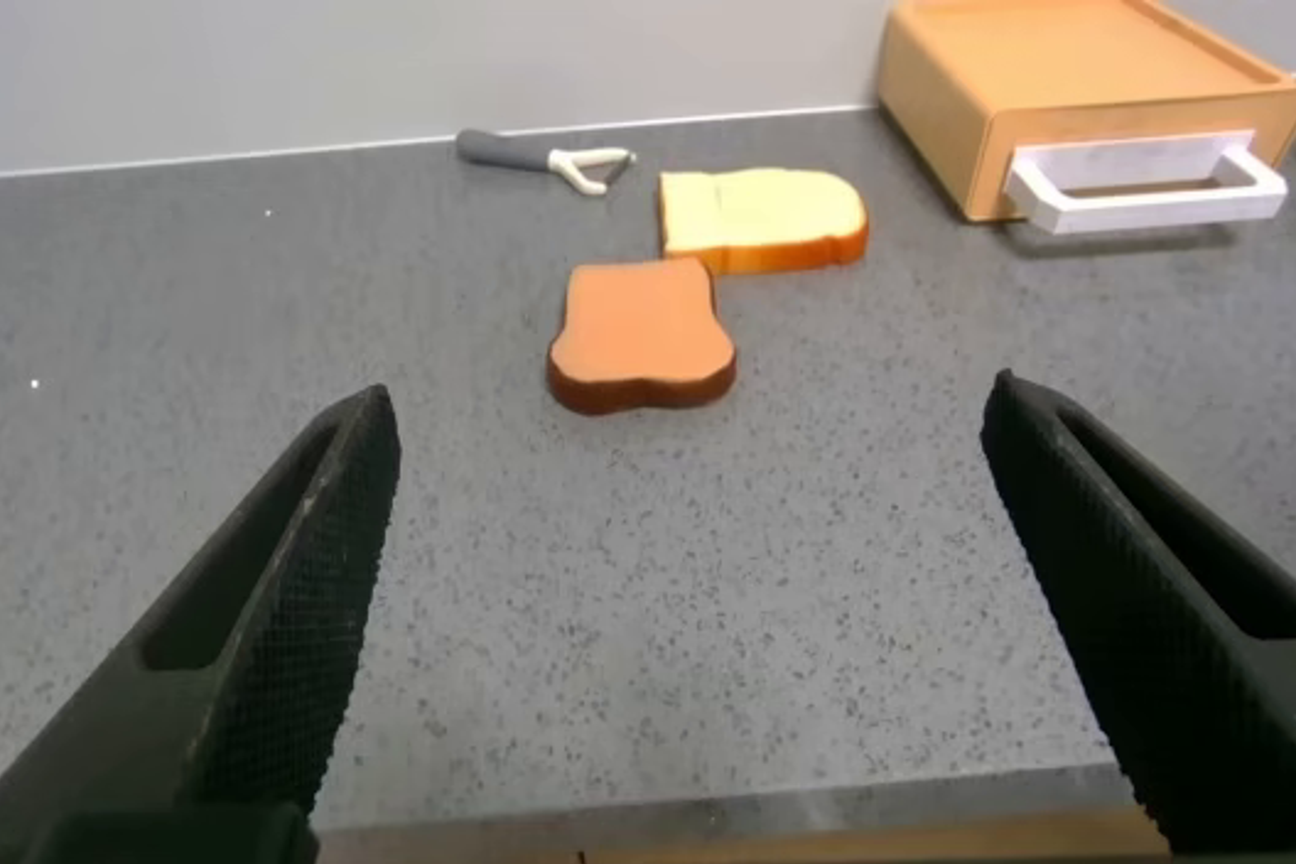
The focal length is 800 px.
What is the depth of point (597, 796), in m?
0.271
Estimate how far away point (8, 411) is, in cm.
43.7
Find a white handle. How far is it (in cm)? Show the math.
Position in the image: (1186, 158)
Opposite edges: (1007, 192), (1279, 174)
Size in pixels = √((1279 - 1007)² + (192 - 174)²) = 273 px
Physical size ≈ 15.5 cm
Distance = focal length × physical size / size in pixels = 800 × 15.5 / 273 = 45.4 cm
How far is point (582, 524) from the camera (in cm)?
35.9
